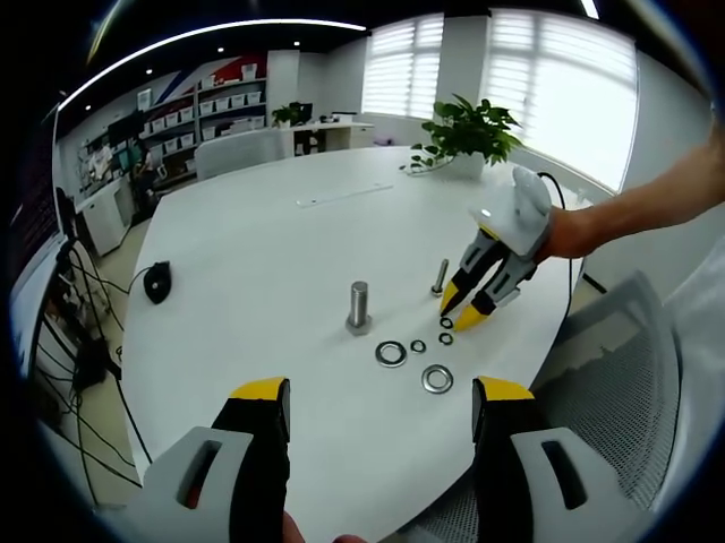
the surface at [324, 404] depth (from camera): 21.4 centimetres
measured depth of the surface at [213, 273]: 35.2 centimetres
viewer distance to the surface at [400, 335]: 28.8 centimetres
